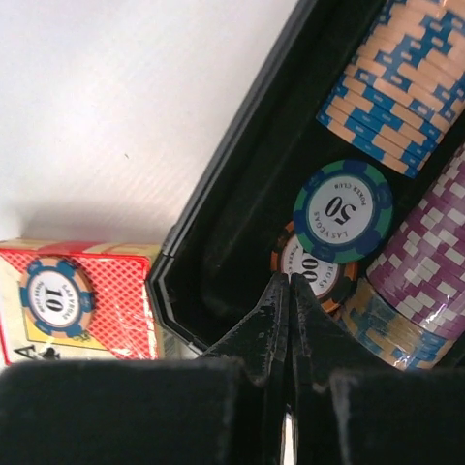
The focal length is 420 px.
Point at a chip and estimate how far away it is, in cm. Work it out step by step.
Pixel: (343, 208)
Opposite edges: (343, 160), (343, 263)
Size in pixels = 263 − 160 = 103 px
Physical size ≈ 3.9 cm
Distance = focal length × physical size / size in pixels = 420 × 3.9 / 103 = 15.9 cm
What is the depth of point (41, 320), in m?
0.20
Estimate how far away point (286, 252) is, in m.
0.17
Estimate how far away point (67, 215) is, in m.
0.21
